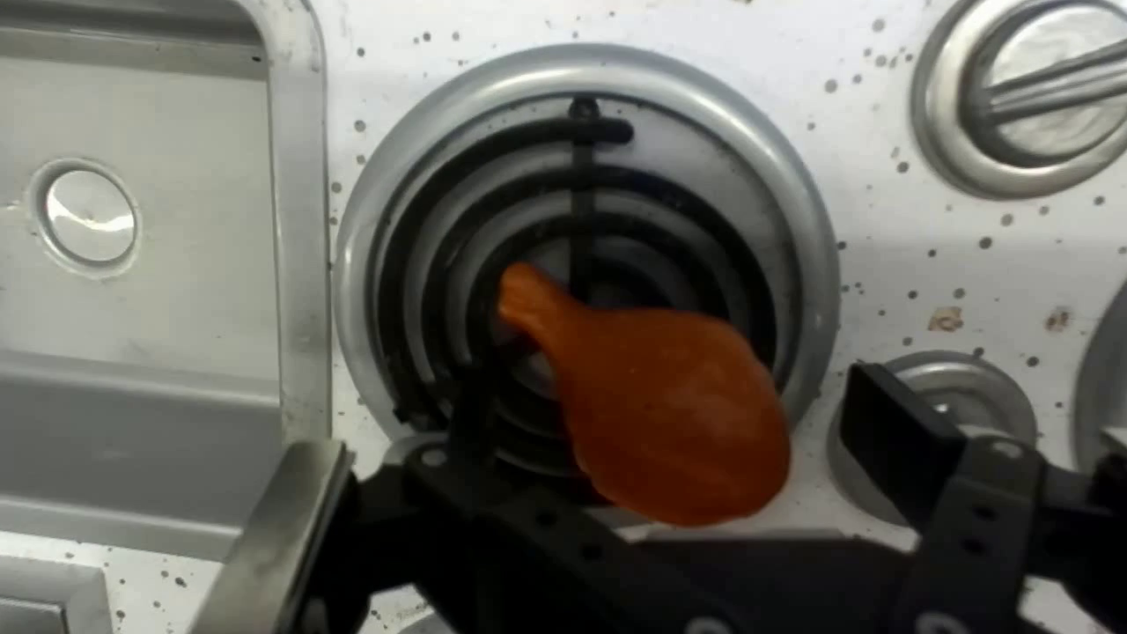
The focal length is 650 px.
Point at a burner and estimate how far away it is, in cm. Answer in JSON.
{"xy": [581, 181], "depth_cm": 15.0}
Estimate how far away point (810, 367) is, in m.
0.154
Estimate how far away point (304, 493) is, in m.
0.099
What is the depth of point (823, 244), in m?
0.144
